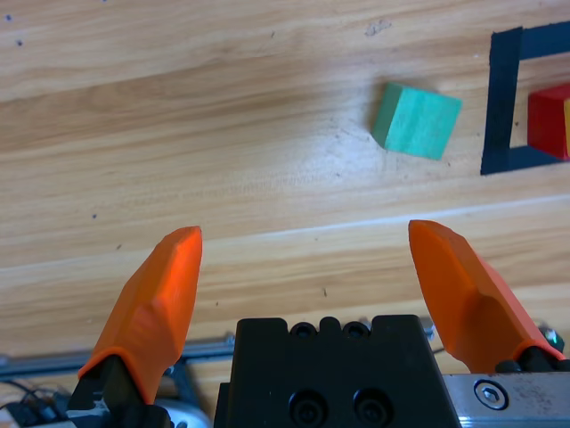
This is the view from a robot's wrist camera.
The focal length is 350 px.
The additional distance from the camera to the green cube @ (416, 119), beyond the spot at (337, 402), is 0.161m.
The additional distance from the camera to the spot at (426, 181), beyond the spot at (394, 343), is 0.209m.
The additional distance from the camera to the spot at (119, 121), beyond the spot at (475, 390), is 0.199m.
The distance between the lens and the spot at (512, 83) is 0.250m.
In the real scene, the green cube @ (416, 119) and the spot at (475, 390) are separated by 0.188m, point to point.
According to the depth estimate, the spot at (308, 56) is 0.245m from the camera.
